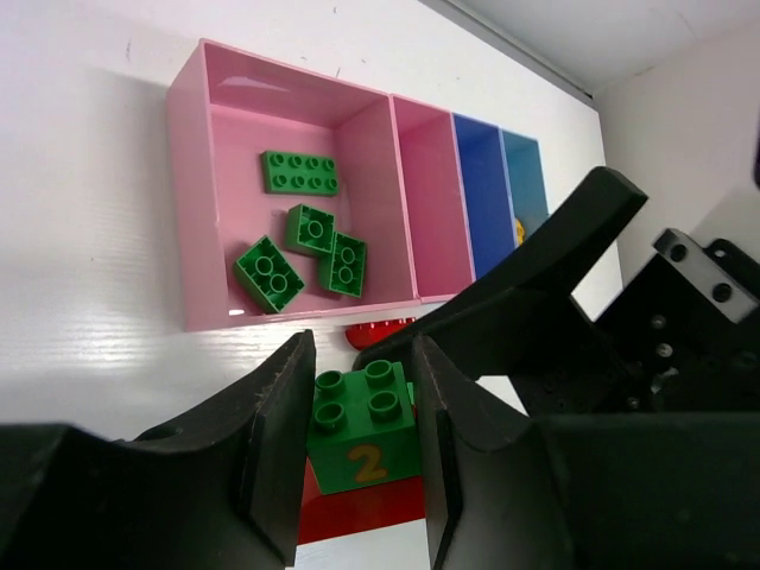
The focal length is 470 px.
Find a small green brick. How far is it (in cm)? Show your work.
Location: (362, 444)
Edge pixels: (347, 373), (371, 483)
Apparent size = sqrt((371 - 347)**2 + (483 - 373)**2) = 113 px
Real size ~ 3.4 cm
Depth = focal length * real size / apparent size = 470 * 3.4 / 113 = 14.1 cm
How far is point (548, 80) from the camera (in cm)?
72.6
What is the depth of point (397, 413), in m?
0.132
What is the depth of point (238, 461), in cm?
7.0
